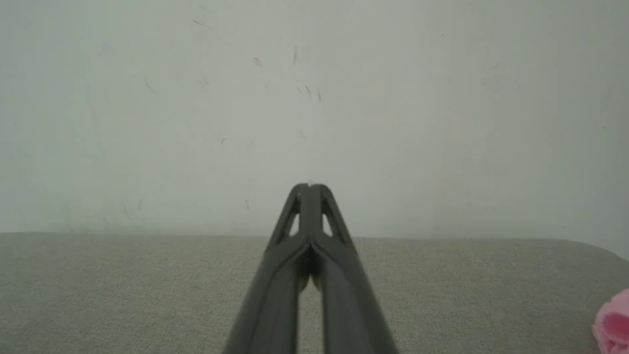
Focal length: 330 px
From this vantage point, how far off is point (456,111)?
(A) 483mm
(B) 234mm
(A) 483mm
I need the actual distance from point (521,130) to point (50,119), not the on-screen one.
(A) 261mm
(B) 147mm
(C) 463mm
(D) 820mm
(D) 820mm
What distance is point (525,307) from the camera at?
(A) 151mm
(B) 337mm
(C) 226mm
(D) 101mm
(B) 337mm
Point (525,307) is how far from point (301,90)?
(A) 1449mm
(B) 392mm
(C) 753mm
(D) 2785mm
(B) 392mm
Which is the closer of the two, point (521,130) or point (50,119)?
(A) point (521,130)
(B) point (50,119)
(A) point (521,130)
